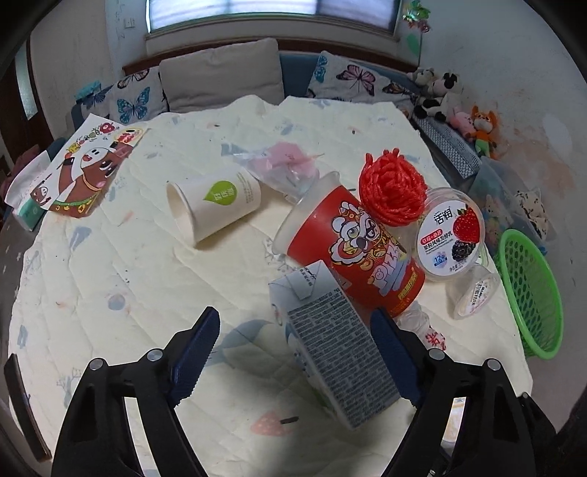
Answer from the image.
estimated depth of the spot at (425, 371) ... 64 millimeters
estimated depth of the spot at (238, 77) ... 785 millimeters
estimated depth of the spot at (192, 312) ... 185 millimeters
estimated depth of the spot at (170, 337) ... 170 millimeters
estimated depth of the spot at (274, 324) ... 186 millimeters
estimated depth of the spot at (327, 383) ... 106 millimeters
